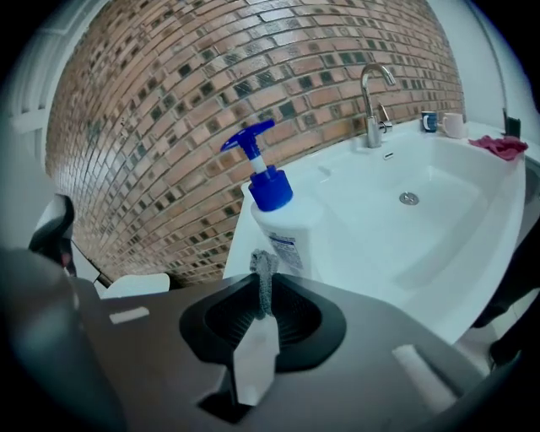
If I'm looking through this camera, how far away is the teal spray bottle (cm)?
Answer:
Teal spray bottle not visible
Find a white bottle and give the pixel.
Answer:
<287, 233>
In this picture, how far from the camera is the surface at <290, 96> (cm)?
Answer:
31.2 cm
